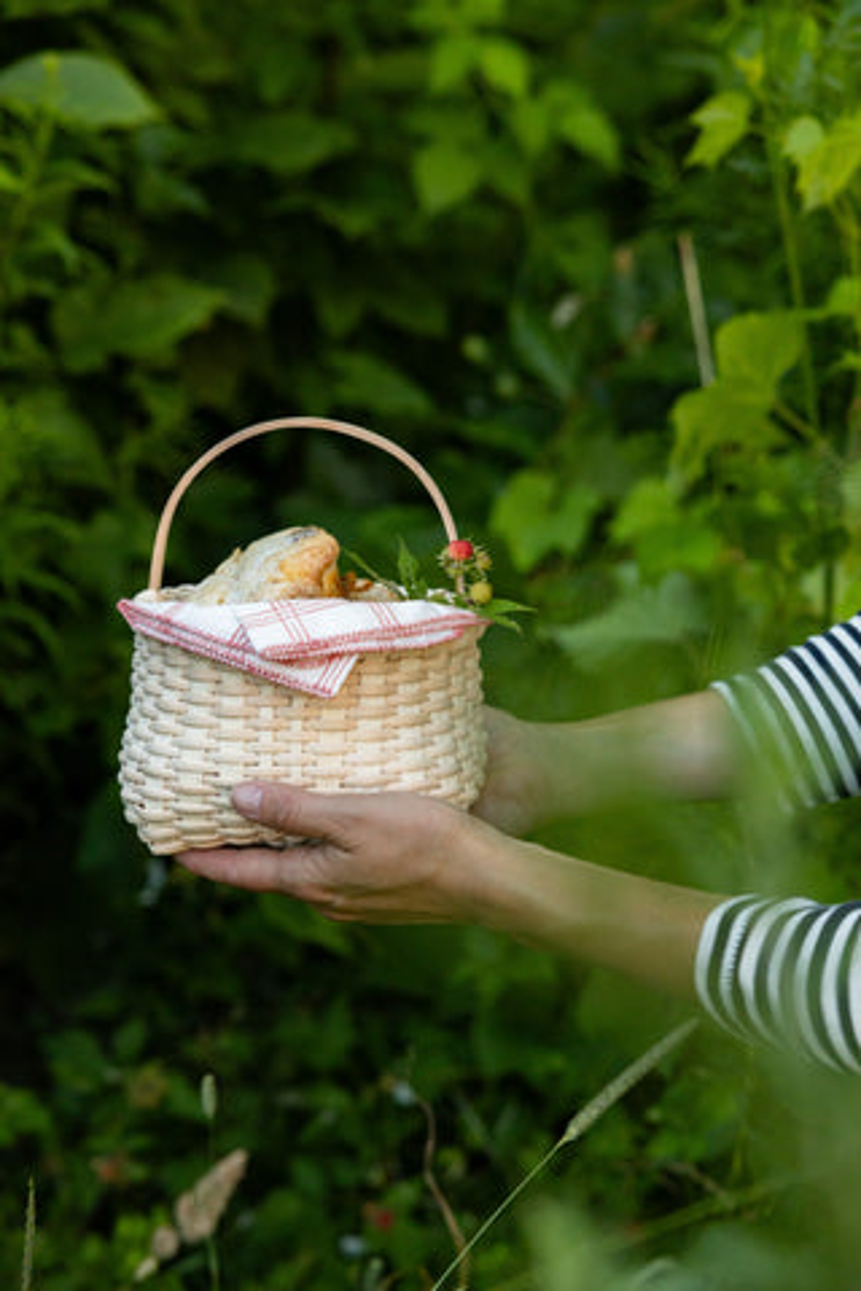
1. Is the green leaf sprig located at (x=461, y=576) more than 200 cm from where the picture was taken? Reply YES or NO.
NO
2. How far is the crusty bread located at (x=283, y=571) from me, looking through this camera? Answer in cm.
130.1 cm
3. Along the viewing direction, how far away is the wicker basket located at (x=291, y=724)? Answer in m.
1.262 m
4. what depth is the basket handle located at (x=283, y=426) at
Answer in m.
1.332 m
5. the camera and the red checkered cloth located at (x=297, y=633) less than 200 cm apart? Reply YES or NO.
YES
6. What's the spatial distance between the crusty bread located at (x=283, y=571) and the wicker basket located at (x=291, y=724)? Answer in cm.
9.7 cm
